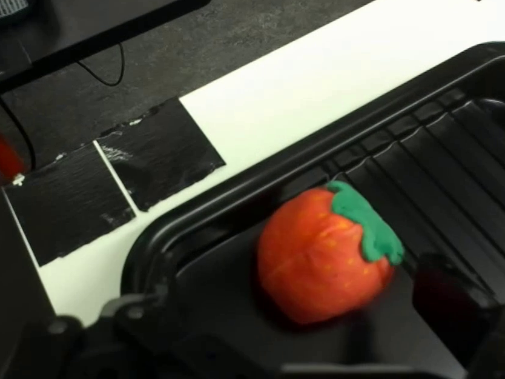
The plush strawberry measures 53 mm across.
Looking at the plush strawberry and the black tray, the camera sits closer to the plush strawberry.
